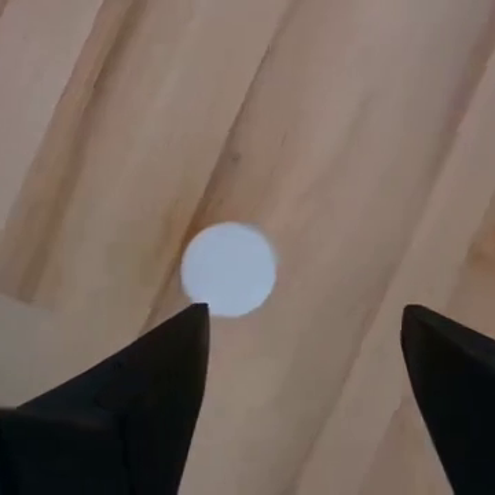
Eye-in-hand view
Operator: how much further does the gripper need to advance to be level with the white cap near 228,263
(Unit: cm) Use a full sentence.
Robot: The approach-axis offset between the TCP and the white cap near 228,263 is 10 centimetres.
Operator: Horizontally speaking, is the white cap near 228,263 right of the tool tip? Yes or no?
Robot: No
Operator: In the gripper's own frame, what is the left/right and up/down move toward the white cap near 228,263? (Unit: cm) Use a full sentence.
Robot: In gripper coordinates, pointing the fingers straight at the white cap near 228,263 calls for a shift of 3 centimetres left and 2 centimetres down.
